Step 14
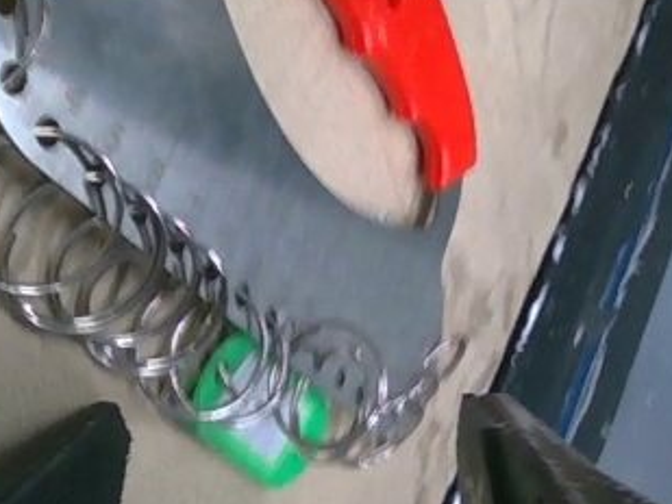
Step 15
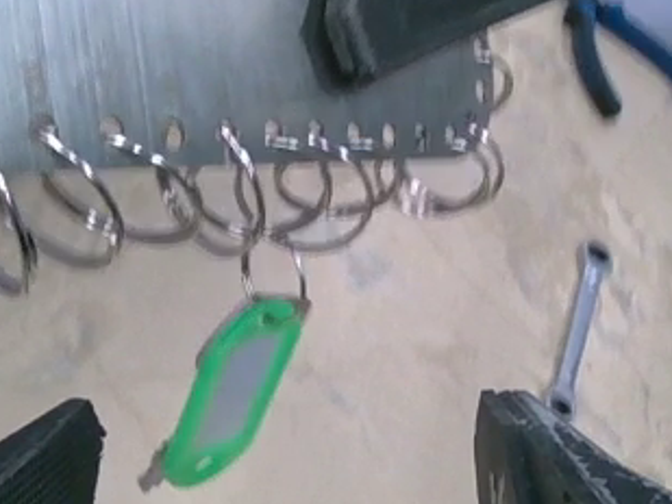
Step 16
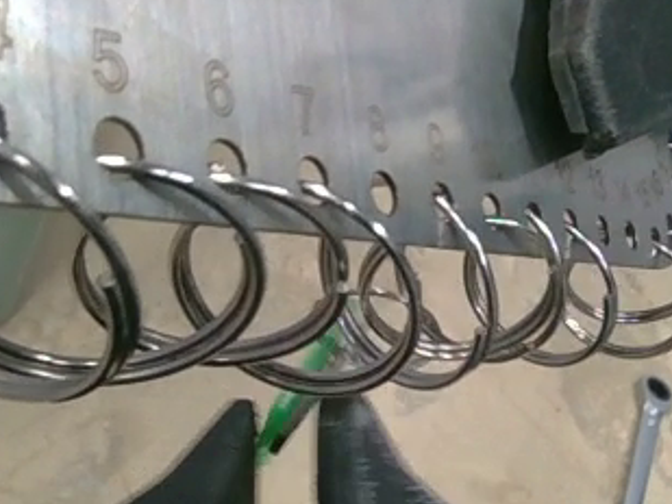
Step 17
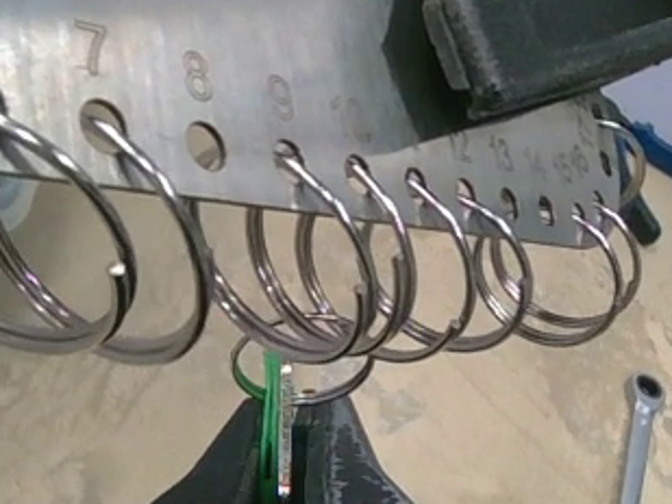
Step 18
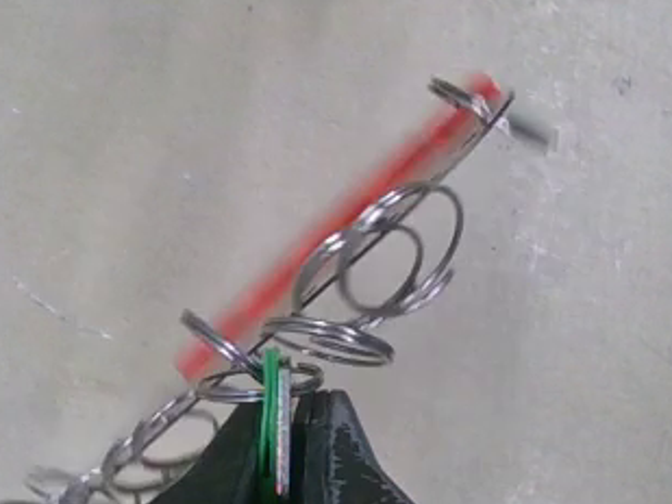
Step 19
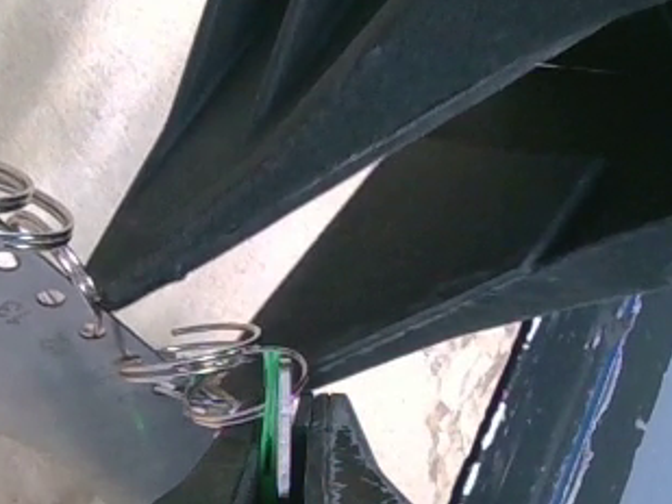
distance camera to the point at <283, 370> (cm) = 13.6
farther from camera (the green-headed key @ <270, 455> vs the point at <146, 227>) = point at <146, 227>
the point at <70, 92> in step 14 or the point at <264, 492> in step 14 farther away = point at <264, 492> in step 14
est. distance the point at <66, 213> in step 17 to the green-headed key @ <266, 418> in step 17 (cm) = 37.6
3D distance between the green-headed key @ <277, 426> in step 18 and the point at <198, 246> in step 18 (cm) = 18.8
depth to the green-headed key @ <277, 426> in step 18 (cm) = 12.3
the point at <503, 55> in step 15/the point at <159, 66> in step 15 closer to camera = point at <159, 66> in step 15
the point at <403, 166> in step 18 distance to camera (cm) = 31.7
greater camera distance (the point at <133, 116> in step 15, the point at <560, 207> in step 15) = point at <560, 207> in step 15
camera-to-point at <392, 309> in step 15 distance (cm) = 49.8
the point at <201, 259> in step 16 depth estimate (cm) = 47.7
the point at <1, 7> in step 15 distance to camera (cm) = 11.2
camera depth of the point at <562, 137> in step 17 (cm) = 13.0
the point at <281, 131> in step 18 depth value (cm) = 31.1
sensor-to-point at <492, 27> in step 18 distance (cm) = 32.3
